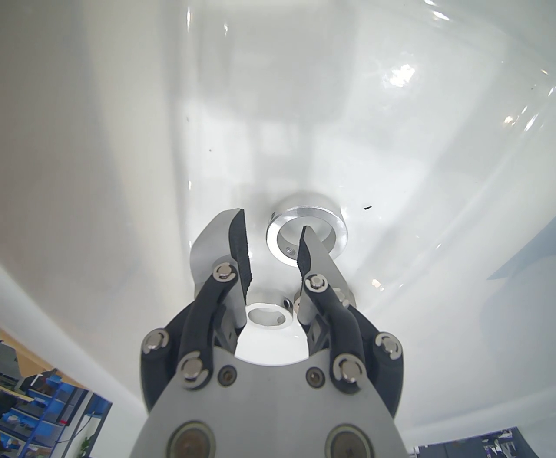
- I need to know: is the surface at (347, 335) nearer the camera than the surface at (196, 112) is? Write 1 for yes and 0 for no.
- 1
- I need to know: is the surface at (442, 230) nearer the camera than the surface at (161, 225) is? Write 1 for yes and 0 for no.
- 1
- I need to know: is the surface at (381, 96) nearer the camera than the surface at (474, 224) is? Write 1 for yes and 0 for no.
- 1
